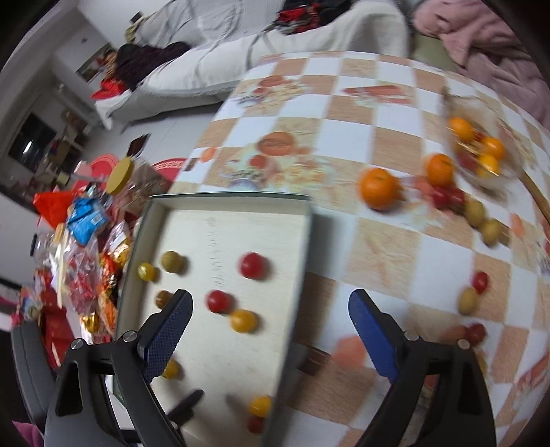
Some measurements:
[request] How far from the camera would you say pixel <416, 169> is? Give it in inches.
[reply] 7.1 inches
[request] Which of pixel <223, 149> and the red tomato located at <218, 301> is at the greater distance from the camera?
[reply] pixel <223, 149>
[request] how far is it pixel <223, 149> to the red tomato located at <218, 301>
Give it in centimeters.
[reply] 20.7 centimeters
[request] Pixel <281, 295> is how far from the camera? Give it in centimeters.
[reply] 18.4 centimeters
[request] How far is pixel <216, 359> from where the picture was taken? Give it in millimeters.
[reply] 179 millimeters
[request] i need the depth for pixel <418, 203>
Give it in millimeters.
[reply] 170 millimeters
